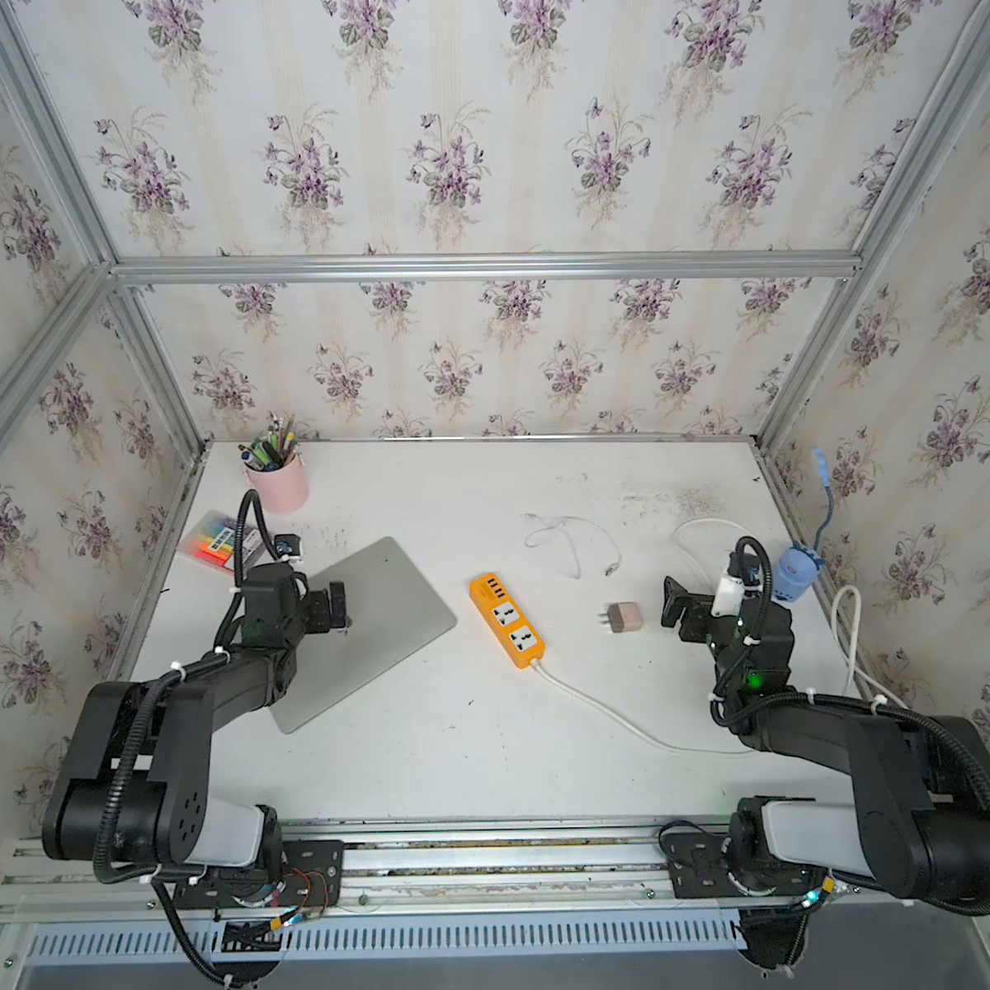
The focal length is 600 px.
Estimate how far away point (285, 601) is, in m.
0.738
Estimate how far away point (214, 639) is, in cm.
71.6
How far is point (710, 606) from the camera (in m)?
0.807
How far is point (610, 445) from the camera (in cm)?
125.3
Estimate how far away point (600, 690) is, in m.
0.888
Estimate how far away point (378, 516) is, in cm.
109.1
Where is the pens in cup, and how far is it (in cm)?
(279, 446), 104.9 cm
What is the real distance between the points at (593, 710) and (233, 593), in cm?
52.6
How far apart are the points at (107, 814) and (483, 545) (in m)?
0.723
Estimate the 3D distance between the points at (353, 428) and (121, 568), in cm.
48.5
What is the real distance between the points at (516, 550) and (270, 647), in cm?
46.9
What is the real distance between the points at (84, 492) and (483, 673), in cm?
66.7
